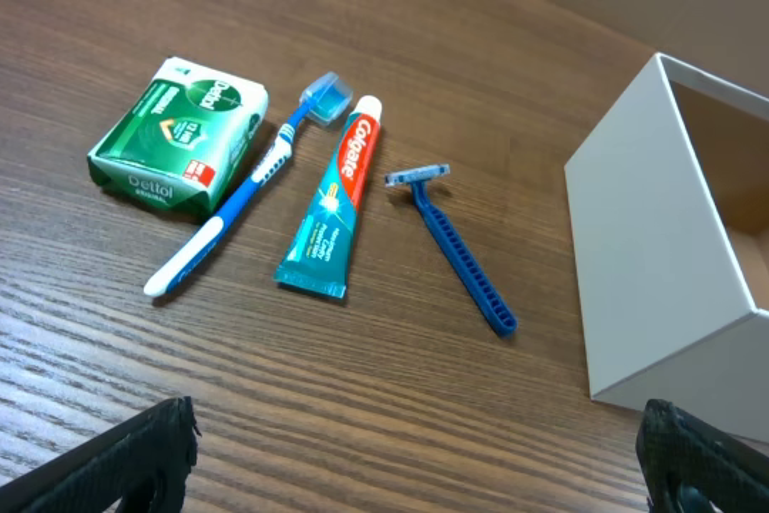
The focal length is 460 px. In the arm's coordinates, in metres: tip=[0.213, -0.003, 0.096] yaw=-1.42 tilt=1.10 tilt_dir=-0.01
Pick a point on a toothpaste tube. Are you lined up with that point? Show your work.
Toothpaste tube: at (312, 270)
Going straight down, the gripper lands at: (329, 499)
Error right in the picture ≈ -0.021 m
Error up in the picture ≈ 0.098 m
Picture right, in the arm's axes = (cos(yaw), sin(yaw)) = (cos(-1.42), sin(-1.42)) = (0.150, -0.989)
Picture up, in the arm's axes = (-sin(yaw), cos(yaw)) = (0.989, 0.150)
Move = error right × picture right + error up × picture up = -0.021 × (0.150, -0.989) + 0.098 × (0.989, 0.150) = (0.094, 0.035) m
Target = tip + move = (0.213, -0.003) + (0.094, 0.035) = (0.307, 0.032) m
Distance to move = √(0.094² + 0.035²) = 0.100 m
Lined up (within 0.02 m)? 0.100 ≥ 0.02, so no
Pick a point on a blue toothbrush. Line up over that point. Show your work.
Blue toothbrush: at (322, 104)
Going straight down, the gripper lands at: (329, 499)
Error right in the picture ≈ -0.033 m
Error up in the picture ≈ 0.222 m
Picture right, in the arm's axes = (cos(yaw), sin(yaw)) = (cos(-1.42), sin(-1.42)) = (0.150, -0.989)
Picture up, in the arm's axes = (-sin(yaw), cos(yaw)) = (0.989, 0.150)
Move = error right × picture right + error up × picture up = -0.033 × (0.150, -0.989) + 0.222 × (0.989, 0.150) = (0.215, 0.066) m
Target = tip + move = (0.213, -0.003) + (0.215, 0.066) = (0.428, 0.063) m
Distance to move = √(0.215² + 0.066²) = 0.225 m
Lined up already (within 0.02 m)? 0.225 ≥ 0.02, so no
